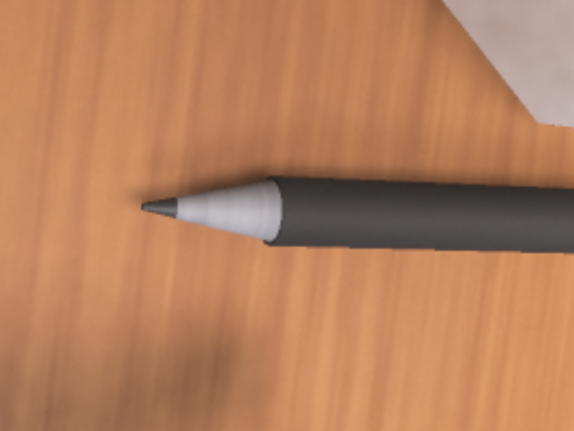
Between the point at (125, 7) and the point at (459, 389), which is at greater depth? the point at (459, 389)
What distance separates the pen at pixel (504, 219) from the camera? about 20.2 cm
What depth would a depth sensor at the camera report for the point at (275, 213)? about 18.7 cm
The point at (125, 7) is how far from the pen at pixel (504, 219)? about 7.0 cm
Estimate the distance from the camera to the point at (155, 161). about 18.9 cm
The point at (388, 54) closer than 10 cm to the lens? no
